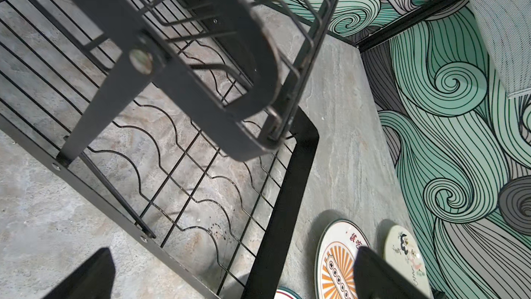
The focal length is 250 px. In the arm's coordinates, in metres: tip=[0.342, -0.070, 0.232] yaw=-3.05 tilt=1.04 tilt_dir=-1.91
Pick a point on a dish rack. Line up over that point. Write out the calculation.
Dish rack: pixel (107, 5)
Going straight down, the gripper lands at: (112, 242)
Gap right in the picture ≈ -0.062 m
Gap up in the picture ≈ 0.063 m
Picture right, in the arm's axes = (cos(yaw), sin(yaw)) = (cos(-3.05), sin(-3.05)) = (-0.996, -0.091)
Picture up, in the arm's axes = (-sin(yaw), cos(yaw)) = (0.091, -0.996)
Move = gap right × picture right + gap up × picture up = -0.062 × (-0.996, -0.091) + 0.063 × (0.091, -0.996) = (0.067, -0.057) m
New position = tip + move = (0.342, -0.070) + (0.067, -0.057) = (0.409, -0.127) m
Distance to move = √(0.067² + (-0.057)²) = 0.088 m
Lined up before moving (within 0.02 m)? 0.088 ≥ 0.02, so no
